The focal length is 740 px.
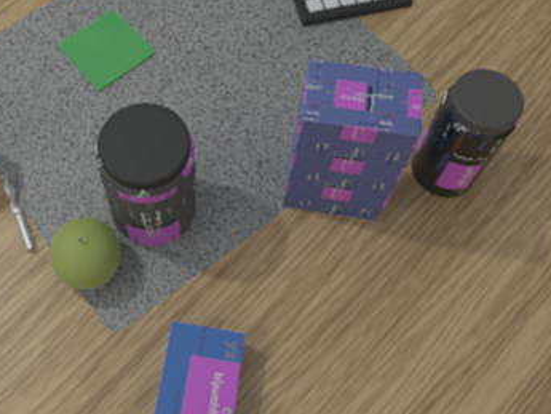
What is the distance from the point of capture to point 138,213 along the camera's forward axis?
65.1 cm

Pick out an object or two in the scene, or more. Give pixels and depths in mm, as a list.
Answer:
- jar (147, 173): 607 mm
- box (352, 138): 618 mm

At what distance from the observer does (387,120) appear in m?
0.607

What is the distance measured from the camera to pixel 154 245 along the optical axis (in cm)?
72.3

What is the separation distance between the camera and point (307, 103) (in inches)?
23.93
